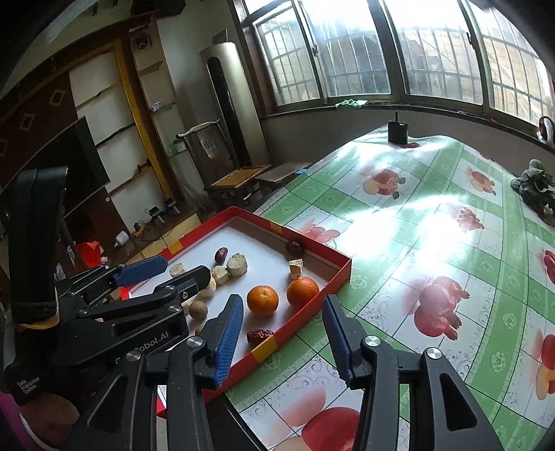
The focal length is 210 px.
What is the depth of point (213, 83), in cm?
140.3
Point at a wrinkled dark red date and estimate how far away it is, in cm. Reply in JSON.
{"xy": [255, 337], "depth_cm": 19.1}
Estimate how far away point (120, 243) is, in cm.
156.2
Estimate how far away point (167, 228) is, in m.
1.573
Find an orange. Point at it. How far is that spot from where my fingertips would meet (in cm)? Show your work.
Where the fingertips would meet: at (280, 305), depth ≈ 12.9 cm
Orange: at (263, 299), depth ≈ 21.4 cm
Forward = object depth − fingertip depth = 21.4 − 12.9 = 8.5 cm
Right of the fingertips ≈ -1.7 cm
Down from the fingertips ≈ 1.8 cm
Distance = √(forward² + right² + down²) = √(8.5² + (-1.7)² + 1.8²) = 8.9 cm
